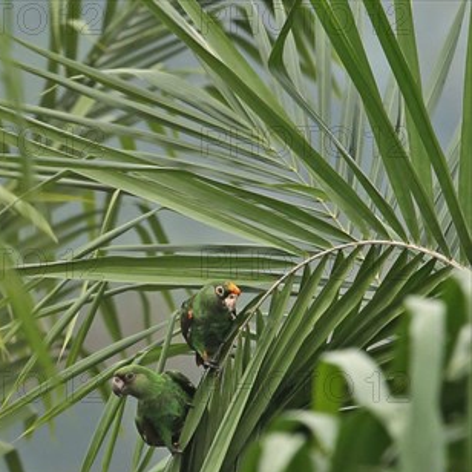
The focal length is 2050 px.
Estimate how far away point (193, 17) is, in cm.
388.7
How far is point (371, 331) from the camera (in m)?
3.497
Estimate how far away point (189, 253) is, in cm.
378.4
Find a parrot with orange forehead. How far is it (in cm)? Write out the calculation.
Position in the image: (209, 321)
Edges: (198, 365), (219, 284)
Size in pixels = sqrt((219 - 198)^2 + (365 - 284)^2) = 84 px
True size ≈ 15.0 cm
Distance = focal length * true size / size in pixels = 2050 * 15.0 / 84 = 366.1 cm
